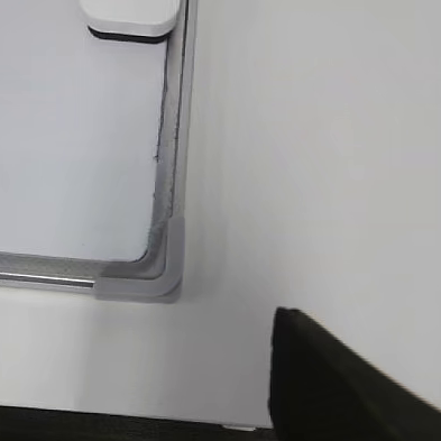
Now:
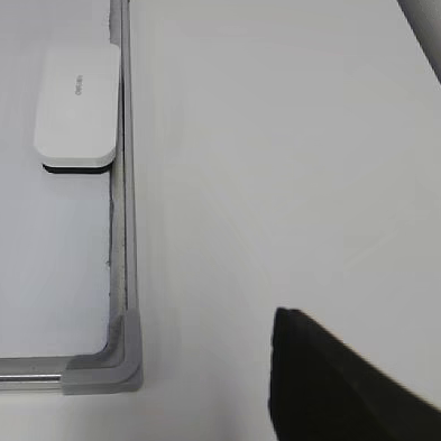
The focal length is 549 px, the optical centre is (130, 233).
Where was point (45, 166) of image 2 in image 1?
[91, 30]
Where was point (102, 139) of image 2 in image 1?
[162, 2]
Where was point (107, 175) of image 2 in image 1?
[163, 47]
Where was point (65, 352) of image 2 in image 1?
[101, 256]
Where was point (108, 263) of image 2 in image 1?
[155, 158]
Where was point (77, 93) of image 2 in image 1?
out of view
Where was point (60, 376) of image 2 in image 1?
[93, 283]
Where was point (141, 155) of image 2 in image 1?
[206, 24]
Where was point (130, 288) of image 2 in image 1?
[178, 190]
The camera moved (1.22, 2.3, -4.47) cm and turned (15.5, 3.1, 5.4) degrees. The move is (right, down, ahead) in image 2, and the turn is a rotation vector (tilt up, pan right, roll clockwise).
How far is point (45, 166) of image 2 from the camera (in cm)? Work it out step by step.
Match in image 1: (91, 30)
Lens distortion: small
Without the rotation = (91, 30) rotated by (-15.5, -3.1, -5.4) degrees = (53, 192)
Disparity in y = 192 - 166 = 26 px
Pixels from centre = 192 - 233 = -41 px
Depth = (focal length * move down - pixels from centre * move ahead) / disparity = (549 * 2.3 - (-41) * (-4.47)) / 26 = (1262.7 - 183.27) / 26 = 1079.43 / 26 = 41.5 cm
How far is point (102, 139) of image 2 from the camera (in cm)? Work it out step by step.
Match in image 1: (162, 2)
Lens distortion: small
Without the rotation = (162, 2) rotated by (-15.5, -3.1, -5.4) degrees = (117, 162)
Disparity in y = 162 - 139 = 23 px
Pixels from centre = 162 - 233 = -71 px
Depth = (focal length * move down - pixels from centre * move ahead) / disparity = (549 * 2.3 - (-71) * (-4.47)) / 23 = (1262.7 - 317.37) / 23 = 945.33 / 23 = 41.1 cm
